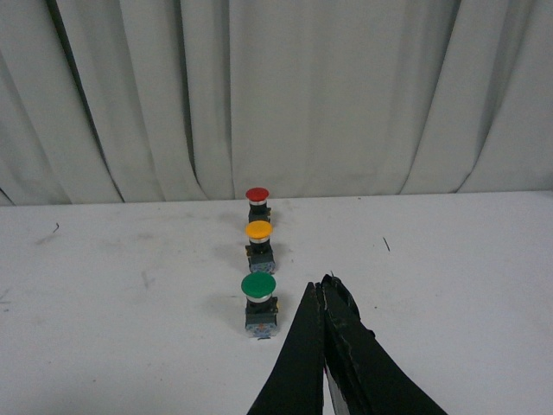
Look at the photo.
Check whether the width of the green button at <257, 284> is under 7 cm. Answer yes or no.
Yes.
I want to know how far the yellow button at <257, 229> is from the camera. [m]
0.468
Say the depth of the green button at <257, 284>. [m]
0.373
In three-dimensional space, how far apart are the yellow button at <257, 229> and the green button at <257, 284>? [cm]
11.0
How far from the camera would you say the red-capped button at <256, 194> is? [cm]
55.9
